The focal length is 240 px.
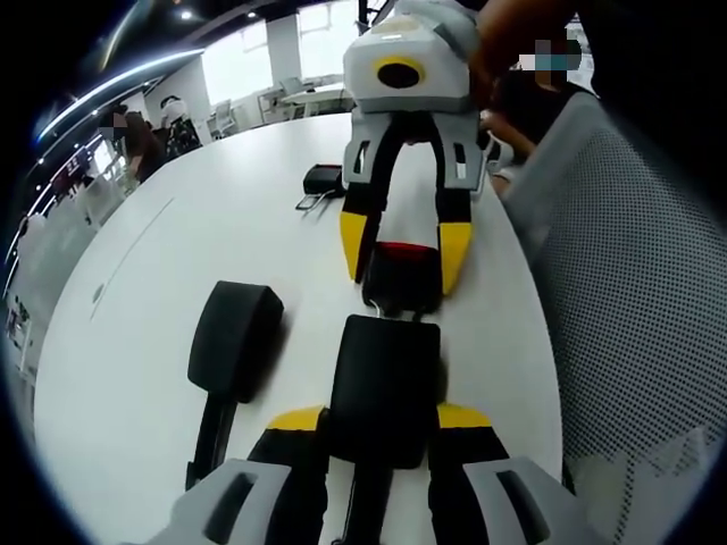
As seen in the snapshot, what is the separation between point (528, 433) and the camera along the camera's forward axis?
0.348 ft

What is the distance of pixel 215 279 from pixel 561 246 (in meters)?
0.323

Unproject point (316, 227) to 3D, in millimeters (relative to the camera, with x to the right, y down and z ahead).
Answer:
(-56, -59, 220)

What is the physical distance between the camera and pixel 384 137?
5.81 inches

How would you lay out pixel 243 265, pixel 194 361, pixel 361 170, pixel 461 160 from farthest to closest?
pixel 243 265, pixel 361 170, pixel 461 160, pixel 194 361

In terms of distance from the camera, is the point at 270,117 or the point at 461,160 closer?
the point at 461,160

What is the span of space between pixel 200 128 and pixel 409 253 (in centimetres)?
426.4

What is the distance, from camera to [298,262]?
0.193m

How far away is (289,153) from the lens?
35.8cm

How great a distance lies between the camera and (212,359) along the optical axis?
0.376 ft

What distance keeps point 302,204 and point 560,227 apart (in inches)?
10.53

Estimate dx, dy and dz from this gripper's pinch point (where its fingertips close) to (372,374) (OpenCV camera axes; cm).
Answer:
(-0.5, -2.2, -1.7)

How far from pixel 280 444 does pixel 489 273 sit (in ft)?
0.598

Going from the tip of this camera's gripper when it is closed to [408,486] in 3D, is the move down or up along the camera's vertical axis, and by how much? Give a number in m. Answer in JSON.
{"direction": "down", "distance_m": 0.046}

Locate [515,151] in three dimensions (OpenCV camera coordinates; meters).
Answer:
(0.518, -0.513, 0.676)

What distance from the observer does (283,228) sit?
223 mm

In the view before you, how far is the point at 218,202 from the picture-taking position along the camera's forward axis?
0.904ft

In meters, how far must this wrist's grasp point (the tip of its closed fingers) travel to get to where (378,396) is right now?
0.026

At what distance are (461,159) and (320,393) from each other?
0.564 feet

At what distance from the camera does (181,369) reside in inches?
5.28

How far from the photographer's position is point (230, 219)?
24.3 cm

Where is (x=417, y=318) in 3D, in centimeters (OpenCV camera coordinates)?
(2.8, 1.9, 15.8)

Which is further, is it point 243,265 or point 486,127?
point 486,127

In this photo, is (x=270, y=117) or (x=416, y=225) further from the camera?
(x=270, y=117)

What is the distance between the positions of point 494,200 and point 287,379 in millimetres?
275

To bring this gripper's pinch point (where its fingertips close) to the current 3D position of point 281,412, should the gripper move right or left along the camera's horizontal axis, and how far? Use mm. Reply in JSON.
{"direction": "left", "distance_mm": 59}

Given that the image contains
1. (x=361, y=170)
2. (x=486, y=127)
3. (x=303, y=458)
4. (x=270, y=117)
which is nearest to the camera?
(x=303, y=458)
